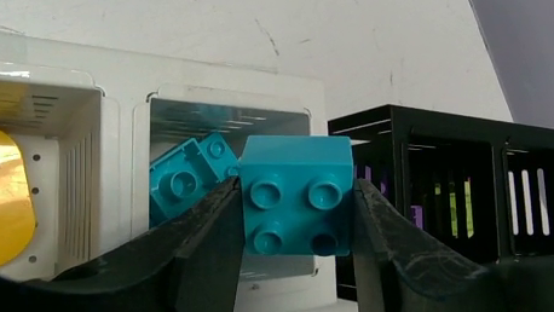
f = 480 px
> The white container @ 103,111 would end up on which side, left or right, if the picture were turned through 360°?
left
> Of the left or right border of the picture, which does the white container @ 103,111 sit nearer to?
left
